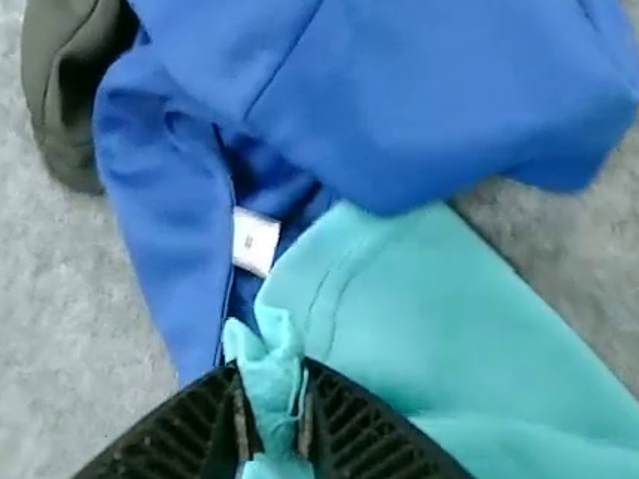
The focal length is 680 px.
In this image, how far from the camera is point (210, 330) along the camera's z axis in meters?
0.201

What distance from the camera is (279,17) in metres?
0.176

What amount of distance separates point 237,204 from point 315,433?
10.4 cm

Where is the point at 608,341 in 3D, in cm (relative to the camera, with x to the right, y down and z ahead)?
(9.6, 3.4, 22.6)

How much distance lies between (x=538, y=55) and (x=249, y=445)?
0.369 ft

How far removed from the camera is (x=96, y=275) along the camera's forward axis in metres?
0.218

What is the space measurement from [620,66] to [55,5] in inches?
6.12

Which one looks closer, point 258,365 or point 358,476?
point 358,476

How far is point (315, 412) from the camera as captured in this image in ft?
0.382

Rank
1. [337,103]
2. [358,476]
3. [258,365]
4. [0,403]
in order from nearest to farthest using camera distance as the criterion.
[358,476] → [258,365] → [337,103] → [0,403]

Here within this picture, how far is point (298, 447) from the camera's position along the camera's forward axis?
128 mm

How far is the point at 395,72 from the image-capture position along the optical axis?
0.175 m

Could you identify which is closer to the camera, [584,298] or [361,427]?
[361,427]

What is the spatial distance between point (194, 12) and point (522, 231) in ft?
0.409

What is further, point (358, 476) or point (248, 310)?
point (248, 310)

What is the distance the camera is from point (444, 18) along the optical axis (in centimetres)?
16.9

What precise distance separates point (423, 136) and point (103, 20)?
100mm

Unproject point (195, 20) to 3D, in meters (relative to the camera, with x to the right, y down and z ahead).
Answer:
(-0.033, -0.058, 0.182)

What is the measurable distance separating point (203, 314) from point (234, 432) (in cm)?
8.5

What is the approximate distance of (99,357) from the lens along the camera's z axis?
217mm

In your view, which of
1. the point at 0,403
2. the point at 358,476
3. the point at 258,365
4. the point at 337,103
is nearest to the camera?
the point at 358,476

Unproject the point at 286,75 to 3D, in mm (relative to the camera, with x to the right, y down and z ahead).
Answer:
(-9, -43, 180)

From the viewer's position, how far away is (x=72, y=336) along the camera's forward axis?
0.712ft
